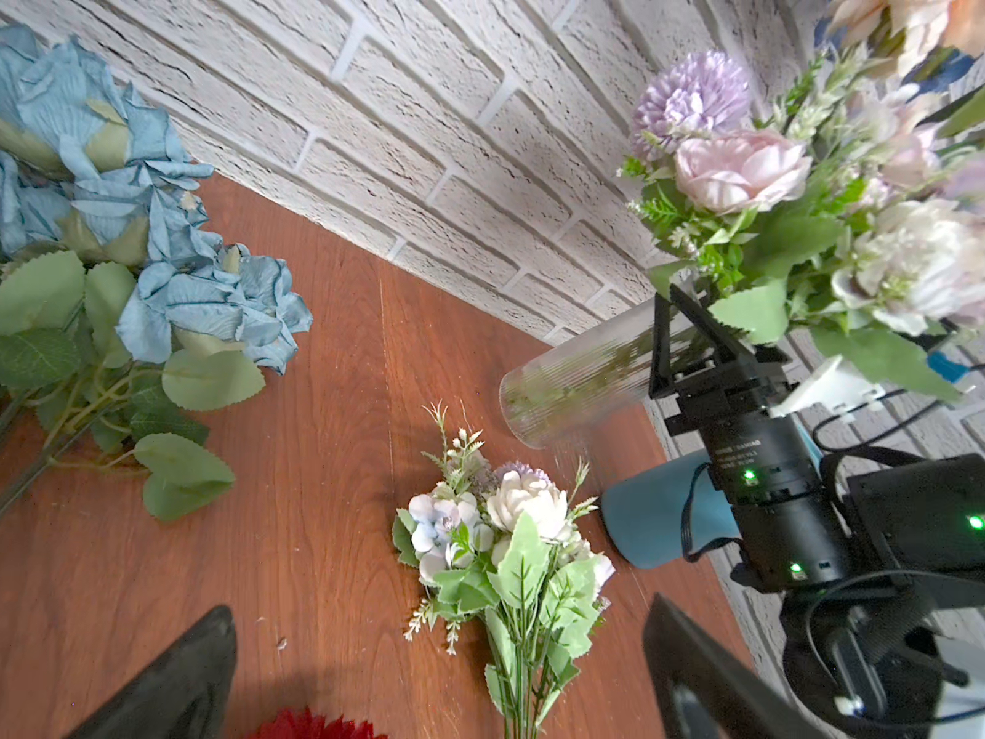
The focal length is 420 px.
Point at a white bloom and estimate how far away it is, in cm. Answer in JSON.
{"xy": [524, 494], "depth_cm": 27.1}
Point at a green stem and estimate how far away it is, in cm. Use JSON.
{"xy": [56, 448], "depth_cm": 19.4}
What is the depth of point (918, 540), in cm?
22.9
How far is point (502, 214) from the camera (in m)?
0.500
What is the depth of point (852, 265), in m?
0.229
